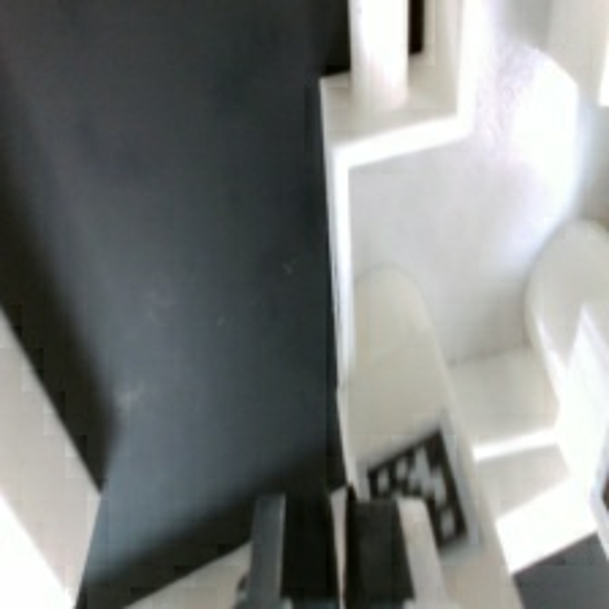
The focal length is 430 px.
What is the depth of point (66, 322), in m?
0.15
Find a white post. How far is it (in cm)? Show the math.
Location: (379, 28)
Opposite edges: (352, 55), (406, 55)
Span in pixels = 406 - 352 = 54 px
Physical span ≈ 1.4 cm
Distance from the camera = focal length × physical span / span in pixels = 430 × 1.4 / 54 = 11.1 cm
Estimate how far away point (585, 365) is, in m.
0.12
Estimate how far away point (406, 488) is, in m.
0.11
